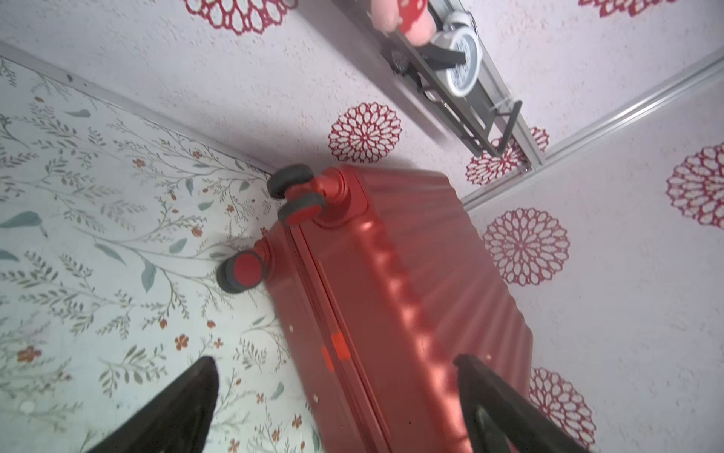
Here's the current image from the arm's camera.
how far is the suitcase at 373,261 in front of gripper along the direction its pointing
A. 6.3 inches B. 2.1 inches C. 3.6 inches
A
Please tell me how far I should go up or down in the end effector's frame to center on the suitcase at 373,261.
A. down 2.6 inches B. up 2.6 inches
A
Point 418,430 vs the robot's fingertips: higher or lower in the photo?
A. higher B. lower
B
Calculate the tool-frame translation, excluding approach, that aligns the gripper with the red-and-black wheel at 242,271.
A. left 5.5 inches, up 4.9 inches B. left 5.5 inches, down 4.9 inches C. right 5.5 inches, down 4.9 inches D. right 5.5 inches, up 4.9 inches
B
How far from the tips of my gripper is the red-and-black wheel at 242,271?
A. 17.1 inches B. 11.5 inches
B
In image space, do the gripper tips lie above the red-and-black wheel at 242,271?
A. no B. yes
A
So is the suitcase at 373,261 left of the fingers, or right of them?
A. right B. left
A
